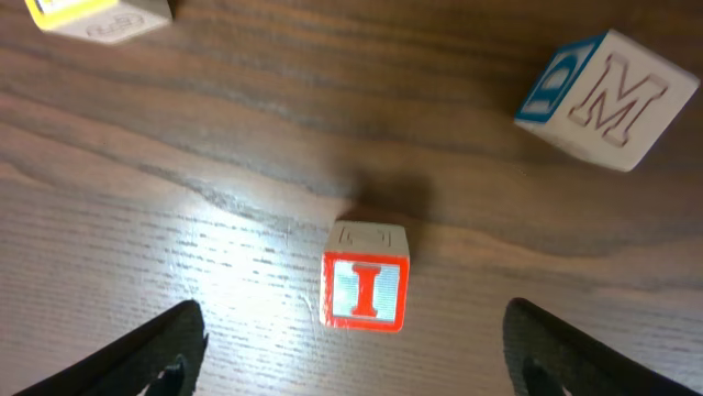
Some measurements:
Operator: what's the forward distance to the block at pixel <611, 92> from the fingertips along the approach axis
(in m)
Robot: 0.032 m.
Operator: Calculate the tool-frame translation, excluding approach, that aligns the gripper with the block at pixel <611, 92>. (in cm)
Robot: 7.5 cm right and 5.6 cm up.
